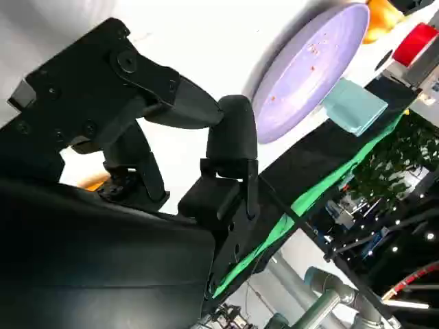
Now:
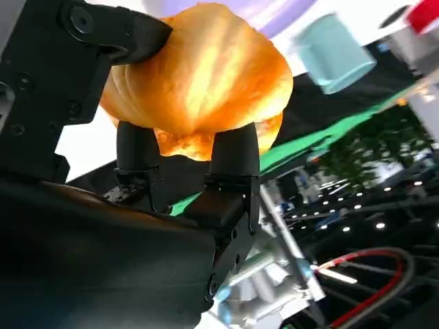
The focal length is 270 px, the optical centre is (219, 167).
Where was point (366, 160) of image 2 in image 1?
[390, 173]
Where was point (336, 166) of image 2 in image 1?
[362, 187]
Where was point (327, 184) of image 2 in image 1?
[358, 207]
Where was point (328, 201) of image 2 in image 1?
[365, 224]
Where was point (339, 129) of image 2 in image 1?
[362, 154]
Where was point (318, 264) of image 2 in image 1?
[379, 295]
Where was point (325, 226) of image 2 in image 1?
[371, 252]
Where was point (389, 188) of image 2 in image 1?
[424, 195]
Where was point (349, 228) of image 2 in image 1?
[397, 248]
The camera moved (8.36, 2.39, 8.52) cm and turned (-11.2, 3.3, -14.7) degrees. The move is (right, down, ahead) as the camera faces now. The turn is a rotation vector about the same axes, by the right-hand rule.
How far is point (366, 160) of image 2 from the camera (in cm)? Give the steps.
In image 1: (390, 173)
Lens distortion: small
Corrected for the turn = (390, 173) rotated by (11.2, -3.3, 14.7) degrees = (369, 161)
Parallax in x = 369 − 366 = 3 px, too small to triangulate
Depth ≈ 392.8 cm
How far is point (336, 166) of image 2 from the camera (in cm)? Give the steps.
In image 1: (362, 187)
Lens distortion: small
Corrected for the turn = (362, 187) rotated by (11.2, -3.3, 14.7) degrees = (339, 167)
Parallax in x = 339 − 336 = 3 px, too small to triangulate
Depth ≈ 408.8 cm
